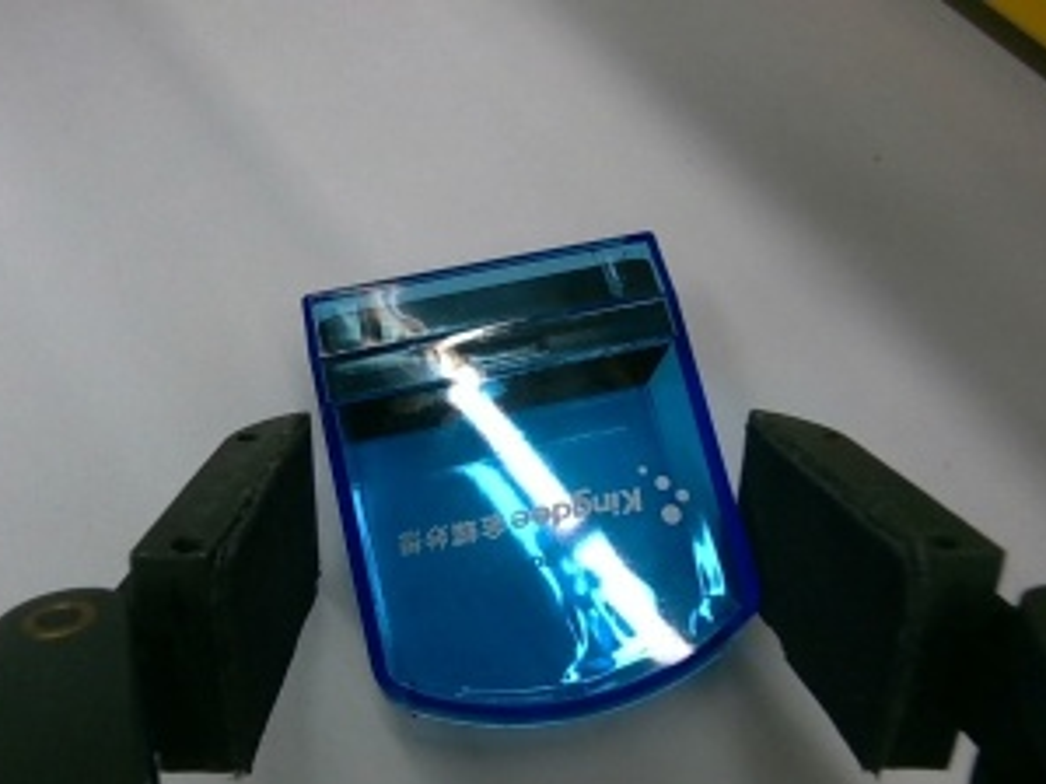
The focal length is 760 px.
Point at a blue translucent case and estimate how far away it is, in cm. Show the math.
Pixel: (550, 551)
Endpoints: (491, 263), (580, 713)
Size in pixels = sqrt((580 - 491)**2 + (713 - 263)**2) = 459 px
Real size ~ 5.8 cm
Distance from the camera = focal length * real size / size in pixels = 760 * 5.8 / 459 = 9.6 cm
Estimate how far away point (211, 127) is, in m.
0.138
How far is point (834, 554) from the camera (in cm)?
7.5
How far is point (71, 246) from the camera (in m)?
0.130
